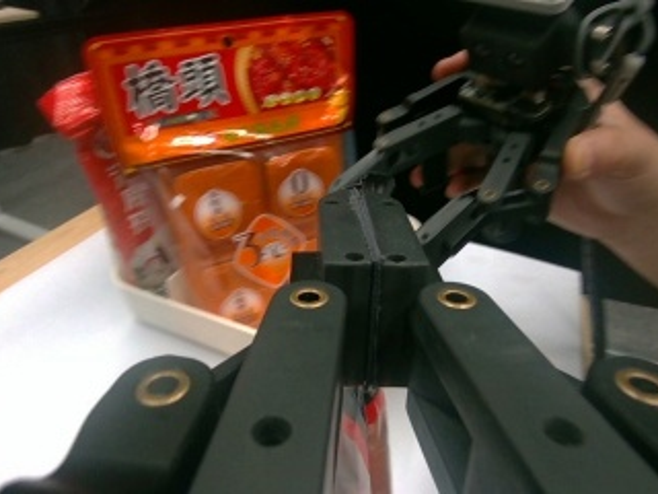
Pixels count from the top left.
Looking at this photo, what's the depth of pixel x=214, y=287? ~343 millimeters
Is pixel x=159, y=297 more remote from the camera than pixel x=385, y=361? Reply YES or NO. YES
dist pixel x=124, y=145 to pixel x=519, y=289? ~384 millimeters
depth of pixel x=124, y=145 ~298 millimeters
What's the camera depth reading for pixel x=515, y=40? ~208 millimeters
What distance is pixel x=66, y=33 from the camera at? ~1155 millimeters
